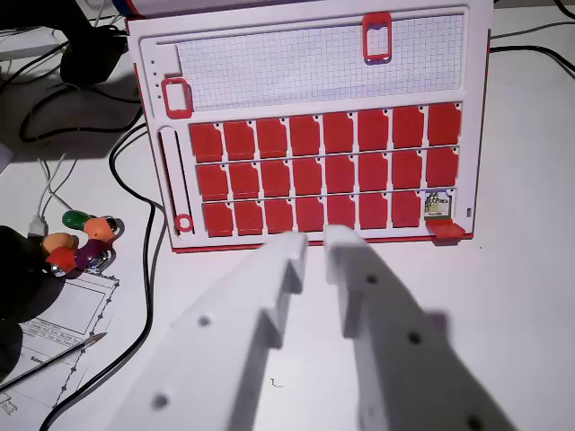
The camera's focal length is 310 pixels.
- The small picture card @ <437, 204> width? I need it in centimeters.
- About 2.4 centimeters.
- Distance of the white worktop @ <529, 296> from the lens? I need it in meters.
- That's 0.283 meters.
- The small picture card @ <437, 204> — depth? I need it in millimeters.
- It's roughly 303 millimeters from the lens.
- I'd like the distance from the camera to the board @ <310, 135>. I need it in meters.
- It's about 0.291 meters away.
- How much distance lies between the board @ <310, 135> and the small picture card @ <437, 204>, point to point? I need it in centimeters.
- Straight line: 14.1 centimeters.
